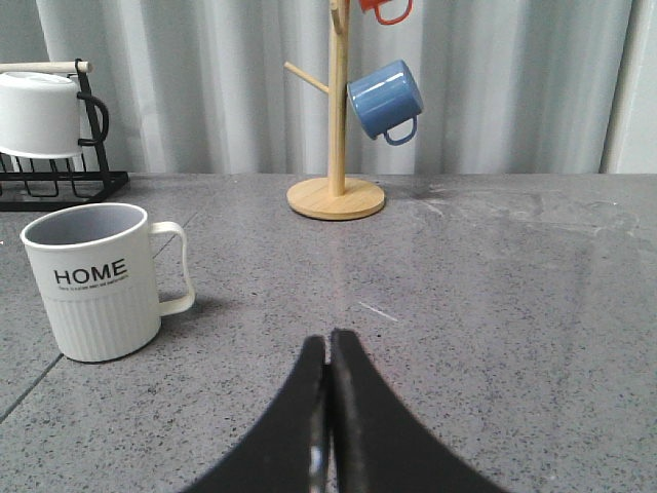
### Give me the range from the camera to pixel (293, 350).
Approx. 38 cm.

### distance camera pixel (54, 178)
Approx. 74 cm.

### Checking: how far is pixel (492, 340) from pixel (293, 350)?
Approx. 15 cm.

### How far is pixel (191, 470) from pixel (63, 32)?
Approx. 69 cm.

